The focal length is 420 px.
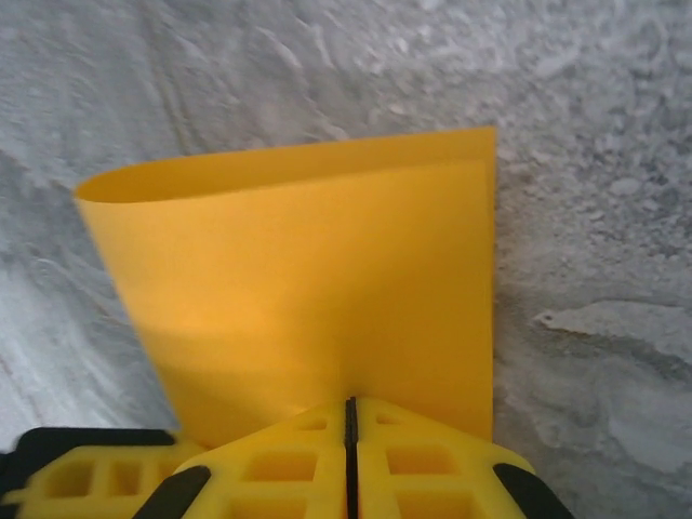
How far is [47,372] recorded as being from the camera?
0.21 m

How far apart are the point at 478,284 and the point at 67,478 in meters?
0.11

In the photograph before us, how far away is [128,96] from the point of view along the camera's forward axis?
12.2 cm

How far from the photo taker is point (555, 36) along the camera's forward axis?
0.200 feet

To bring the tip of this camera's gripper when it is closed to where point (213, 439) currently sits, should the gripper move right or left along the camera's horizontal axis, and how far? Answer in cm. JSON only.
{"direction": "left", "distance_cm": 4.3}

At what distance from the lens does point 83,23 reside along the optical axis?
12.6 centimetres

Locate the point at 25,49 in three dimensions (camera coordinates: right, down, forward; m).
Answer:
(-0.116, -0.076, 0.150)

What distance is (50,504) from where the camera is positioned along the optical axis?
9.8 centimetres

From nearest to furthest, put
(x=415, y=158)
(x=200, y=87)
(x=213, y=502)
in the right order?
1. (x=213, y=502)
2. (x=415, y=158)
3. (x=200, y=87)

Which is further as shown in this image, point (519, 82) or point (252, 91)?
point (252, 91)

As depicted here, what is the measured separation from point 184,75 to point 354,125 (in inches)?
2.10

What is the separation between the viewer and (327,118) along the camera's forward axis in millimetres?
86

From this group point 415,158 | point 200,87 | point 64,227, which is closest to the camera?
point 415,158

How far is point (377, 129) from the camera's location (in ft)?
0.26

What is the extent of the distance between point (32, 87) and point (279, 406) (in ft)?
0.48

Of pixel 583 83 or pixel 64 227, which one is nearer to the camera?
pixel 583 83

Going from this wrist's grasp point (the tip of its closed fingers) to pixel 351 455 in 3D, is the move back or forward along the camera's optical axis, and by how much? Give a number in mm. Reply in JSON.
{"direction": "back", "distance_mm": 22}

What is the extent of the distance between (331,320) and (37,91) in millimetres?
147

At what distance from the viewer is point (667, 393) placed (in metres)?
0.06

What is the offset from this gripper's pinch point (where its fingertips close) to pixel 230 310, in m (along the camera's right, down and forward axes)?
(-0.030, -0.023, 0.013)

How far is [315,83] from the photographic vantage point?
3.36 inches

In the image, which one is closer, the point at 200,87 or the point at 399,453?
the point at 399,453

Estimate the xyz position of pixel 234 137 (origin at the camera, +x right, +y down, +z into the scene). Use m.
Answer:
(-0.027, -0.029, 0.101)

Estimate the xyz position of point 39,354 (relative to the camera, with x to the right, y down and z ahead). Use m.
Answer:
(-0.153, 0.047, 0.207)

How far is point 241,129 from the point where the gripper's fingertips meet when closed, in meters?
0.07

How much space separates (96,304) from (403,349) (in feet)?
0.43

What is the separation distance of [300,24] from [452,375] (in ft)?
0.25
